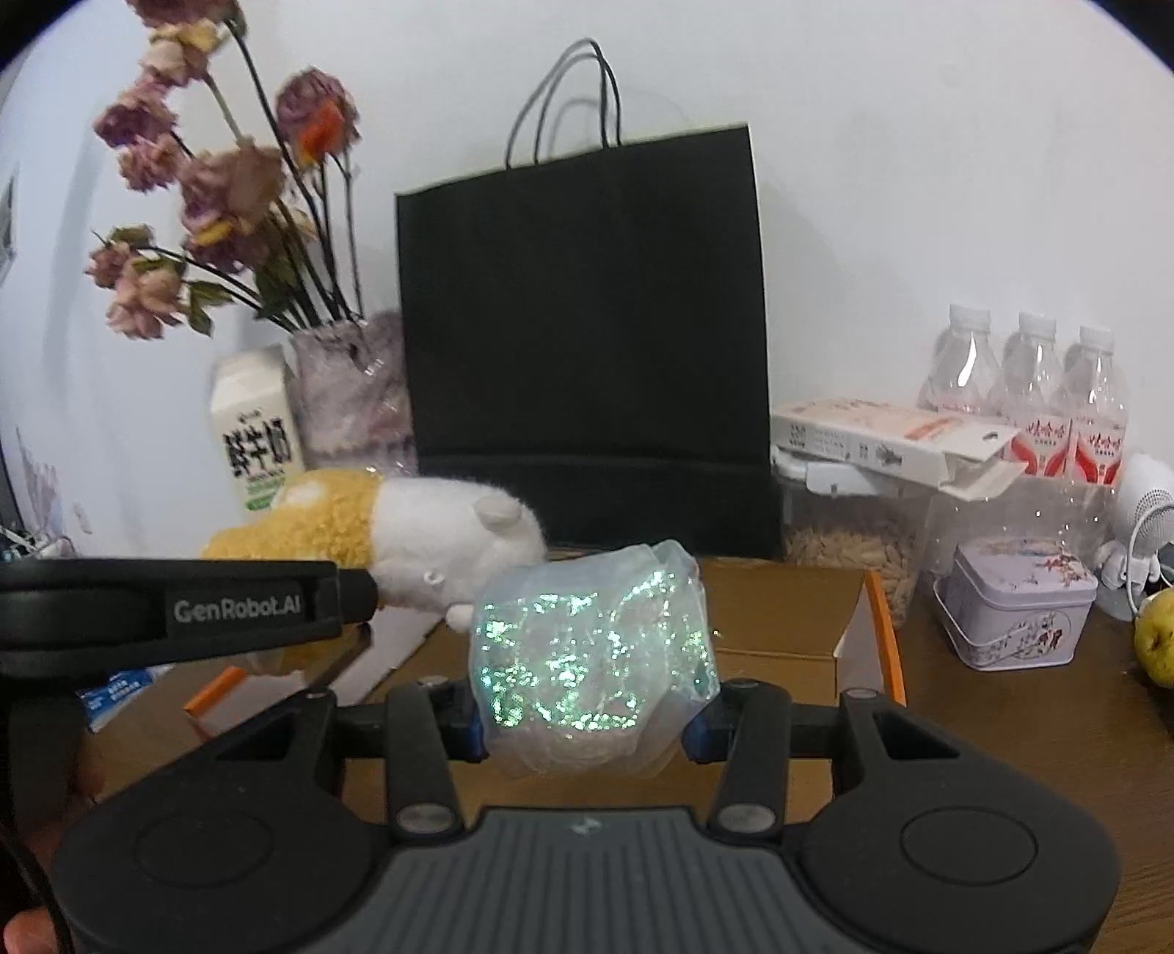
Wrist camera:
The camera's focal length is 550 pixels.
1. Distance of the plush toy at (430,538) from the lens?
Roughly 19 cm.
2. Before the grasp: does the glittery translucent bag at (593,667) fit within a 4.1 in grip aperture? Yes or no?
Yes.
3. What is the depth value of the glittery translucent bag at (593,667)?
Roughly 10 cm.
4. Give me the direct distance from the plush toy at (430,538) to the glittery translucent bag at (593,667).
Roughly 11 cm.
